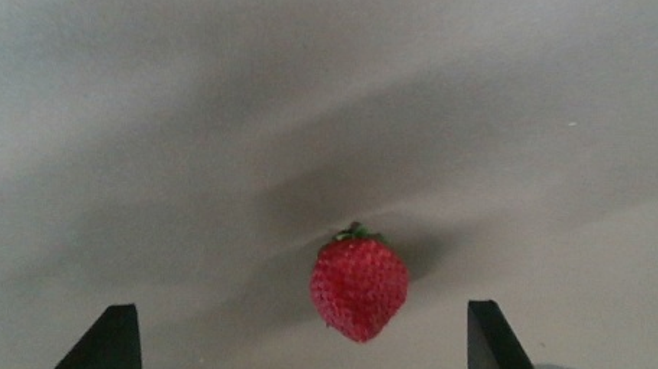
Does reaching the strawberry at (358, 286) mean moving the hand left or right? Right
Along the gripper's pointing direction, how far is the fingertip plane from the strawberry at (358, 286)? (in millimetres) 21 mm
